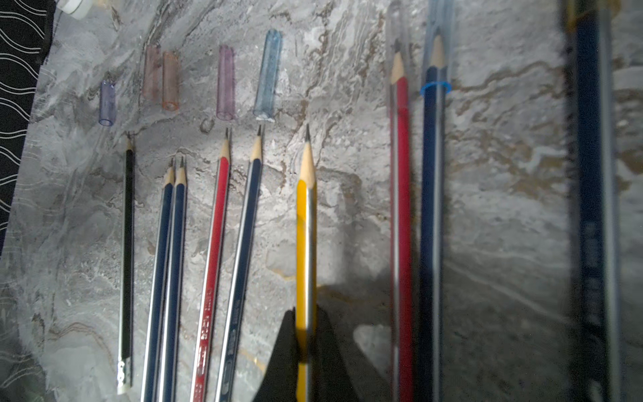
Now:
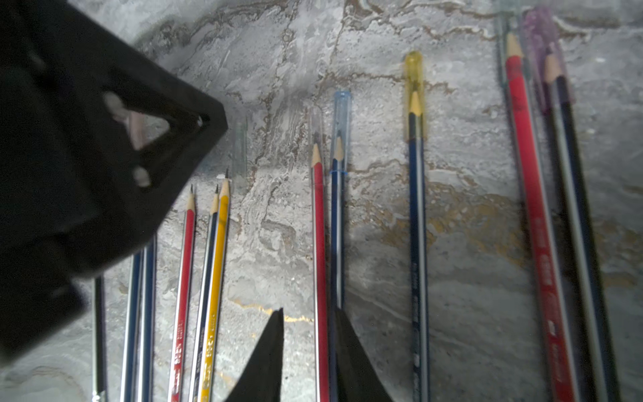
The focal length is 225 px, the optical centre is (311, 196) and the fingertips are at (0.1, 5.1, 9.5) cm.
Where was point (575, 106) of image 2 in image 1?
out of view
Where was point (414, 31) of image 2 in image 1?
out of view
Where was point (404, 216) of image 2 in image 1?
[556, 151]
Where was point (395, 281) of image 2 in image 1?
[537, 255]
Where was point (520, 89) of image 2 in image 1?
out of view
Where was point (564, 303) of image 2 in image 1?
out of view
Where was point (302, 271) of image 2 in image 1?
[370, 235]
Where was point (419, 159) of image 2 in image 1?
[604, 50]
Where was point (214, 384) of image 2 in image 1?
[246, 371]
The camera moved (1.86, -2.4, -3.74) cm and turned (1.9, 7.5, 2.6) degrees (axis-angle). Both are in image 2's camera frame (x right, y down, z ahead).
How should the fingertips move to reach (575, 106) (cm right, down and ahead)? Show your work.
Match in image 1: out of view, so can't triangulate
Estimated depth ~ 10.1 cm
Right of the camera ~ 11.9 cm
Down from the camera ~ -3.8 cm
Offset = (right, down, depth) - fingertips = (11.9, -3.8, 10.1) - (0.1, 5.1, 9.5) = (11.8, -8.9, 0.6) cm
Would closing now pinch that exact spot? no
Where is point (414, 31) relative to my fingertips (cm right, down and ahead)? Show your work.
Match in image 1: out of view, so can't triangulate
Estimated depth ~ 13.2 cm
Right of the camera ~ 6.1 cm
Down from the camera ~ -9.0 cm
Offset = (right, down, depth) - fingertips = (6.1, -9.0, 13.2) - (0.1, 5.1, 9.5) = (6.0, -14.1, 3.7) cm
Would closing now pinch that exact spot? no
